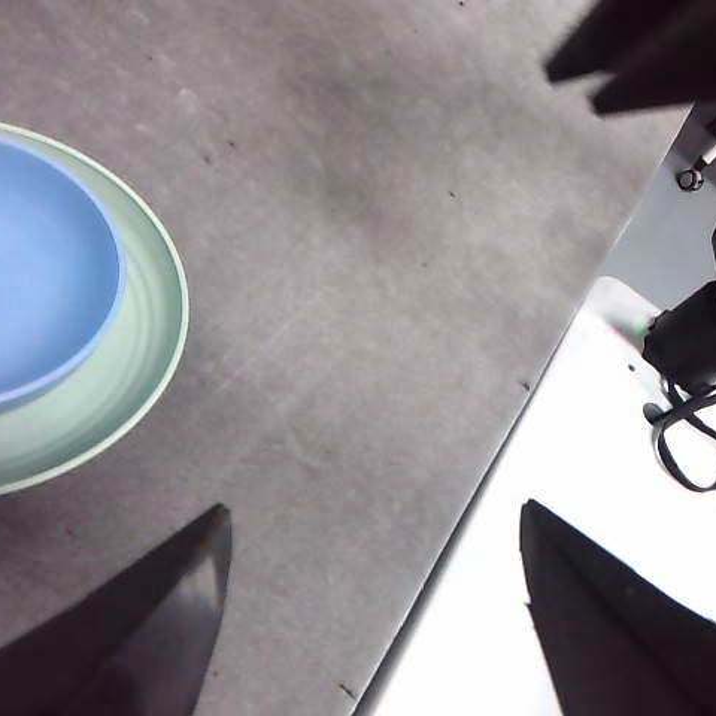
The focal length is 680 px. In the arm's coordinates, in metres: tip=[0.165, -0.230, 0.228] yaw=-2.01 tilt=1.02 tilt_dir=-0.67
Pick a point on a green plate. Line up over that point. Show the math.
Green plate: at (11, 451)
Spot straight below the gripper: (208, 702)
Offset right in the image ≈ -0.095 m
Offset up in the image ≈ 0.080 m
Image right, in the arm's axes = (cos(yaw), sin(yaw)) = (cos(-2.01), sin(-2.01)) = (-0.425, -0.905)
Image up, in the arm's axes = (-sin(yaw), cos(yaw)) = (0.905, -0.425)
Move = offset right * image right + offset up * image up = -0.095 * (-0.425, -0.905) + 0.080 * (0.905, -0.425) = (0.113, 0.052) m
Goal = tip + move = (0.165, -0.230) + (0.113, 0.052) = (0.278, -0.178) m
Length of the move = sqrt(0.113^2 + 0.052^2) = 0.124 m
Lined up before the move (within 0.02 m)? 0.124 >= 0.02, so no
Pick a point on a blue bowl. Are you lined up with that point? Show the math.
Blue bowl: at (6, 267)
Spot straight below the gripper: (208, 702)
Offset right in the image ≈ -0.121 m
Offset up in the image ≈ 0.166 m
Image right, in the arm's axes = (cos(yaw), sin(yaw)) = (cos(-2.01), sin(-2.01)) = (-0.425, -0.905)
Image up, in the arm's axes = (-sin(yaw), cos(yaw)) = (0.905, -0.425)
Move = offset right * image right + offset up * image up = -0.121 * (-0.425, -0.905) + 0.166 * (0.905, -0.425) = (0.202, 0.039) m
Goal = tip + move = (0.165, -0.230) + (0.202, 0.039) = (0.367, -0.191) m
Length of the move = sqrt(0.202^2 + 0.039^2) = 0.206 m
Lined up (within 0.02 m)? 0.206 >= 0.02, so no
